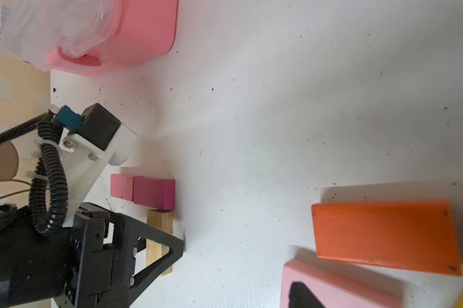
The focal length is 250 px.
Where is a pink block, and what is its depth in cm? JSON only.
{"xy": [153, 191], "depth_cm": 25.9}
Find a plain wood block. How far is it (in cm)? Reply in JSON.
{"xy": [160, 218], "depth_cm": 25.0}
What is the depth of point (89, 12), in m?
0.217
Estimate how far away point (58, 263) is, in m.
0.184
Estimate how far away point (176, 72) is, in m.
0.261
